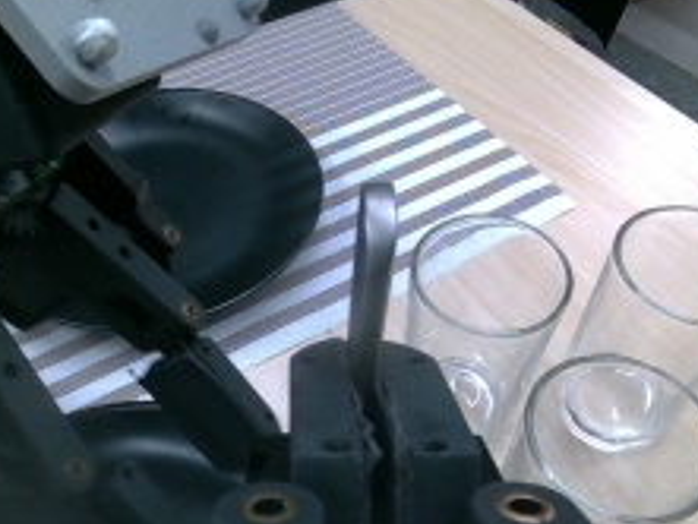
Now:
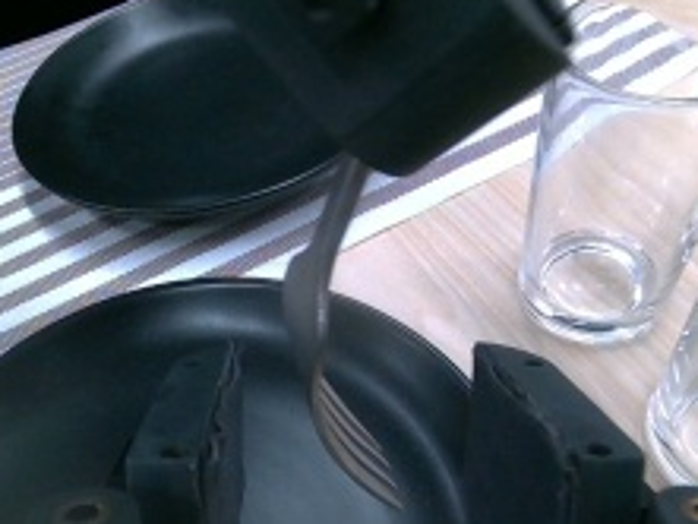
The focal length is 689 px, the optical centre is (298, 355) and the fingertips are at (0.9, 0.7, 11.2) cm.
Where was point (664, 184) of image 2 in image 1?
[516, 324]
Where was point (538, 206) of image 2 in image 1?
[418, 333]
